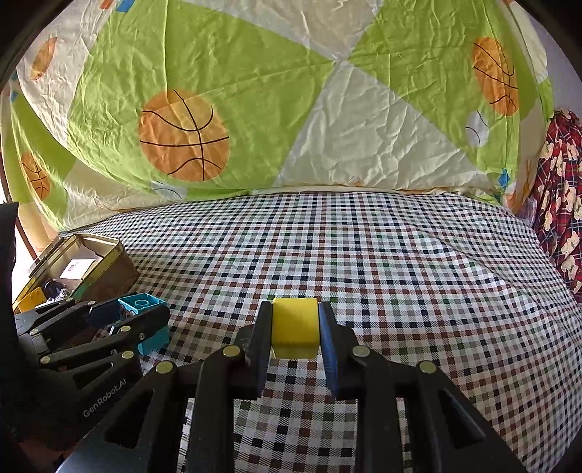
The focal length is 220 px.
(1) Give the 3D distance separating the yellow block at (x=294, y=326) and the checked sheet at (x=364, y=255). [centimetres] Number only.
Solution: 14.6
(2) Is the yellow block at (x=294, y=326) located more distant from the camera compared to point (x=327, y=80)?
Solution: no
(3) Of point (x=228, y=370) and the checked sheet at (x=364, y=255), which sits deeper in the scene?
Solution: checked sheet at (x=364, y=255)
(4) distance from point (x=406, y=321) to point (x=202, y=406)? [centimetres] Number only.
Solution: 16.5
